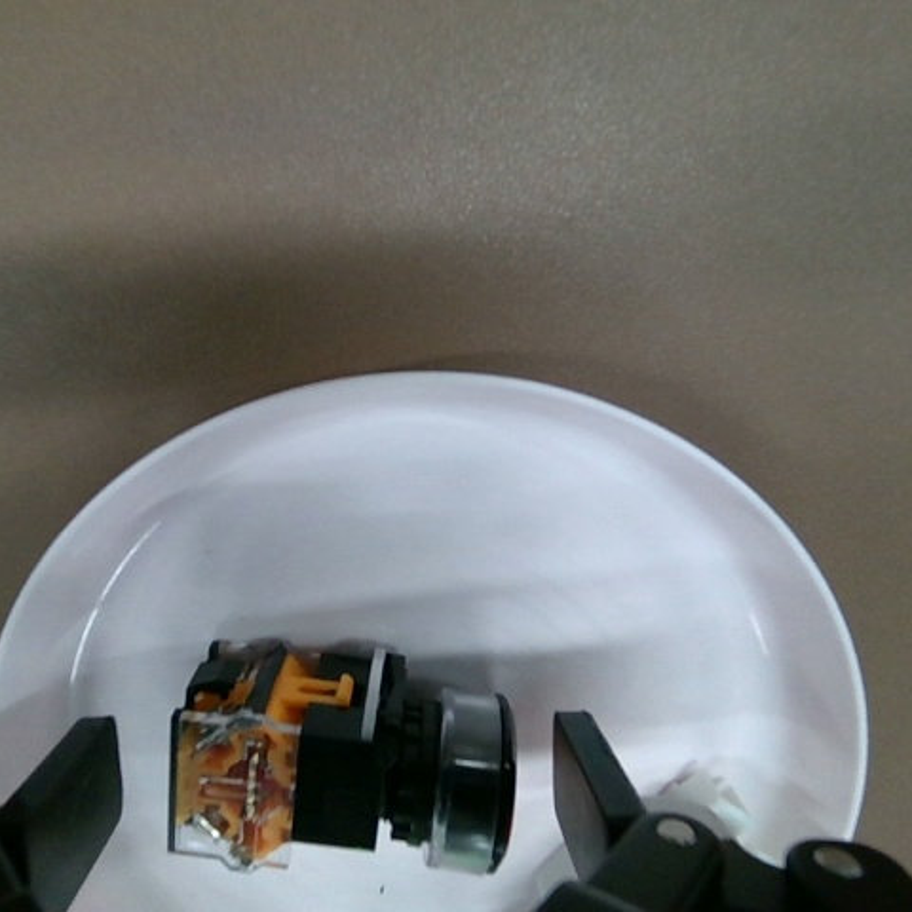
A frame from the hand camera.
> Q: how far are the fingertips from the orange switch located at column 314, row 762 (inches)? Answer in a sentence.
Measured from the fingertips, the orange switch located at column 314, row 762 is 1.0 inches away.
